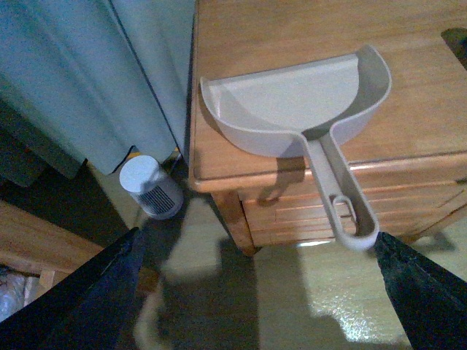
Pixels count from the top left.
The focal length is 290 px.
(1) please estimate depth for the pale beige plastic dustpan
I need it in cm.
Solution: Depth: 37.2cm.
(2) Estimate the distance between the camera and the small white ribbed canister. I need it in cm.
Solution: The small white ribbed canister sits about 72.6cm away.
(3) Do you know how wide the small white ribbed canister is? I need it in cm.
Solution: It measures about 10.4cm.
